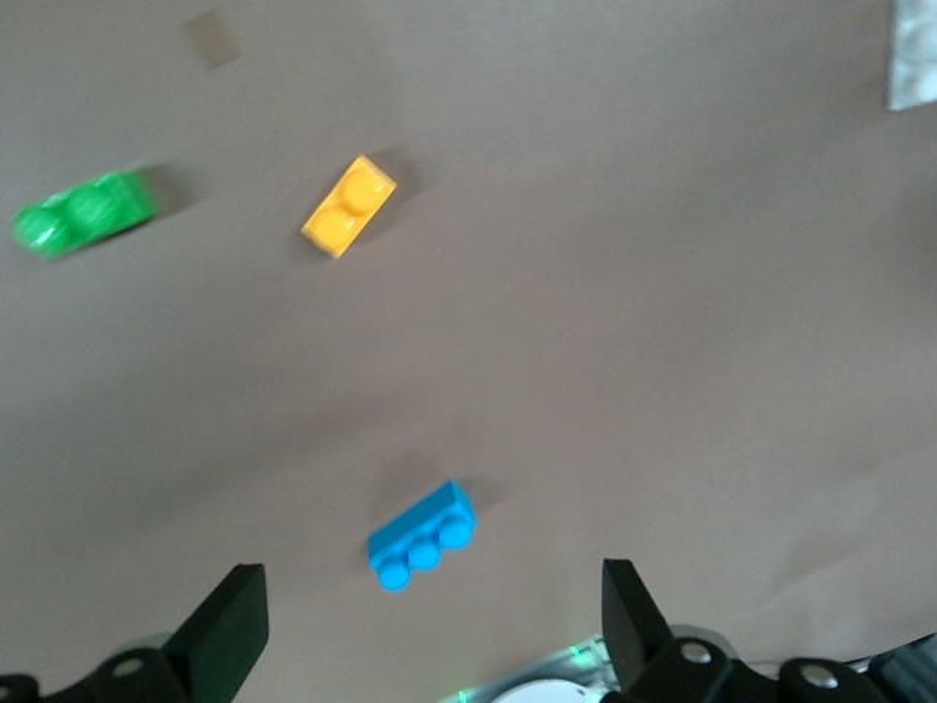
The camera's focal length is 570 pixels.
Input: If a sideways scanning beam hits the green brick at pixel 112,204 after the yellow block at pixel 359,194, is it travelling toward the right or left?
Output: Left
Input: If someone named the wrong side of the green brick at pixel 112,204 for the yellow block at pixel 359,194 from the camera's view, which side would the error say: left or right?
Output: Left
